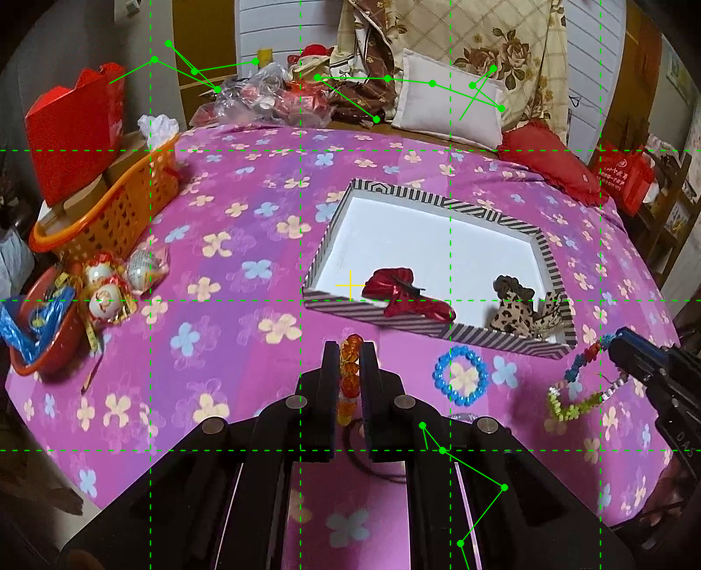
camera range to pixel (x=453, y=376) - 249 millimeters.
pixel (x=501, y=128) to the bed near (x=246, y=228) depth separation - 436 millimeters.
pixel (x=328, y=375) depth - 93 millimeters.
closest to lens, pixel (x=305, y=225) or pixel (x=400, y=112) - Pixel (x=305, y=225).
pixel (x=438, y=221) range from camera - 399 millimeters.
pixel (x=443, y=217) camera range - 406 millimeters.
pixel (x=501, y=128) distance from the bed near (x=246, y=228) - 1022 millimeters.
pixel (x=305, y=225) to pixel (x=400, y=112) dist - 688 millimeters.
